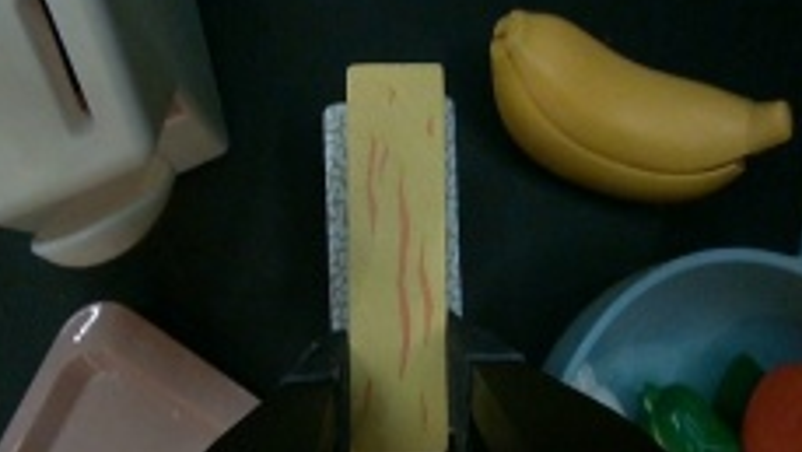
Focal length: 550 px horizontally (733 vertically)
### To push the banana @ (639, 103) away from the white block @ (43, 33), which side of the banana @ (639, 103) does my hand go on, left or right, from the camera's view?
left

### With y measured upward from the image's bottom edge, is the y of the egg sushi @ (393, 208) greater than the y of the banana @ (639, 103)?
no

### If a ripple spread out evenly in all directions from the camera, which object would it pass first, the white block @ (43, 33) or the banana @ (639, 103)?
the white block

### If the camera image were flipped horizontally, on which side of the white block @ (43, 33) would the egg sushi @ (393, 208) appear, left or right?
left

### Which way in the image would the banana @ (639, 103) need to slide to cover the egg sushi @ (393, 208), right or left?
left

### Suppose the image is rotated 180 degrees. Which of the egg sushi @ (393, 208) or the white block @ (43, 33) would end up nearer the top edge?
the egg sushi

